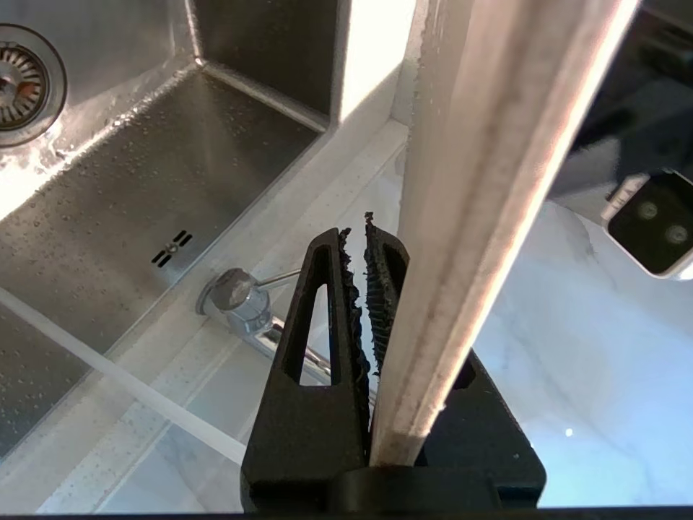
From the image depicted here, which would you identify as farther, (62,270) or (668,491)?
(668,491)

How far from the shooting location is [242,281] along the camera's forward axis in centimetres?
44.1

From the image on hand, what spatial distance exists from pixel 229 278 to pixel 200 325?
0.117m

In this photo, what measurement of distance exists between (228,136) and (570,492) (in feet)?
1.857

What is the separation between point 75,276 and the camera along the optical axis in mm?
453

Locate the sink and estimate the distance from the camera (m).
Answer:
(89, 188), 0.499 m

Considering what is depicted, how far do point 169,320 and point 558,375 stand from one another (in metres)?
0.470

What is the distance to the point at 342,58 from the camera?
51.1 cm

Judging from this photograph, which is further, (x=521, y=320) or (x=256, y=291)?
(x=521, y=320)

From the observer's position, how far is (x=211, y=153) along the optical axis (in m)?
0.549

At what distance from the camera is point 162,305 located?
1.502 feet

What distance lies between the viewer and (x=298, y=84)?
56.7 cm

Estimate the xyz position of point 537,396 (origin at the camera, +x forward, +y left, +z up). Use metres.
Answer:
(0.574, -0.229, -0.166)

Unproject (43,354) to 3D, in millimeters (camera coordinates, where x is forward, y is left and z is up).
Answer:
(415, 286, -90)

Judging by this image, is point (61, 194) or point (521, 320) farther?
point (521, 320)

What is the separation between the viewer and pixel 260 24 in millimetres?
522

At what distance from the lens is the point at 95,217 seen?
486mm

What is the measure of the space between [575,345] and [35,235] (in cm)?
65.5
